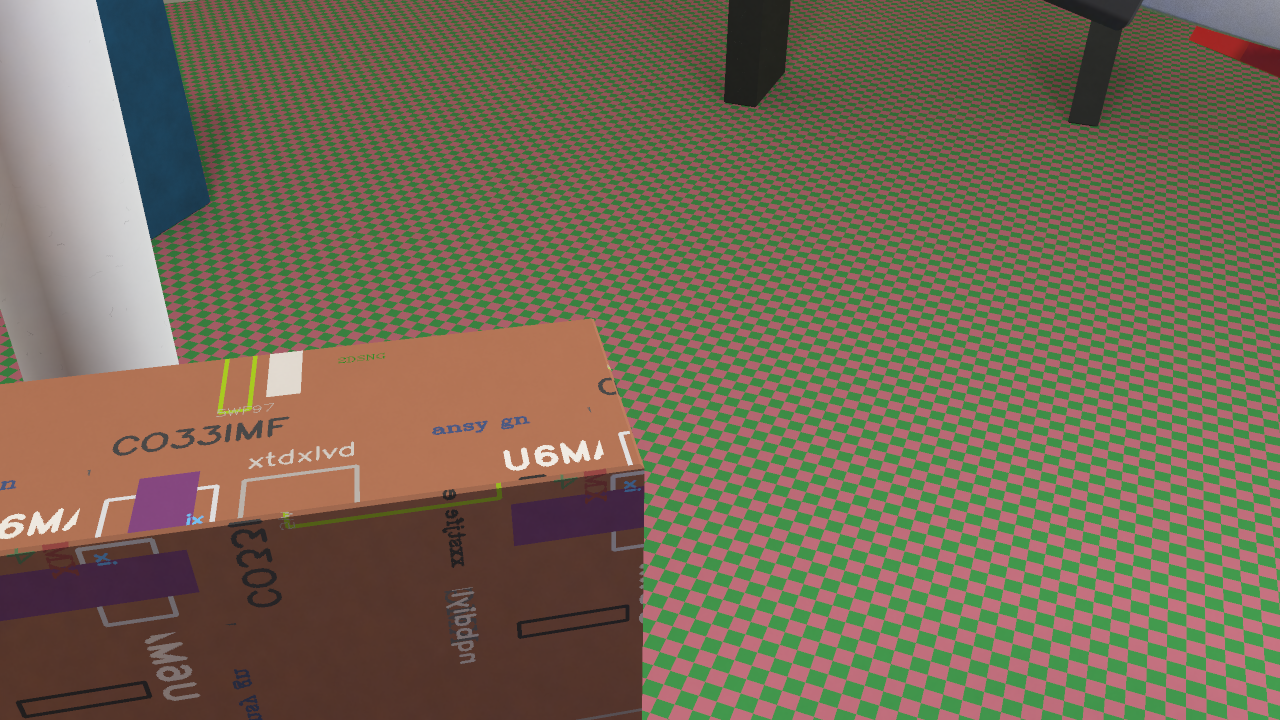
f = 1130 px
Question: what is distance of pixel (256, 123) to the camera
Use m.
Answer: roughly 2.65 meters

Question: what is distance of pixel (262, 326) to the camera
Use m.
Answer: roughly 1.93 meters

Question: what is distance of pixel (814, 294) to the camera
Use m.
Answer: roughly 2.02 meters

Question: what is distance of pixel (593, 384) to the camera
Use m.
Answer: roughly 0.27 meters

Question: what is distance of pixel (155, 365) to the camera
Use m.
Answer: roughly 0.33 meters

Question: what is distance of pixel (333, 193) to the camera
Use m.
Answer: roughly 2.35 meters

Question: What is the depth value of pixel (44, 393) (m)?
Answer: roughly 0.27 meters

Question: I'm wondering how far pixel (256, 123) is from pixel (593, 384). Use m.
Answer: roughly 2.60 meters

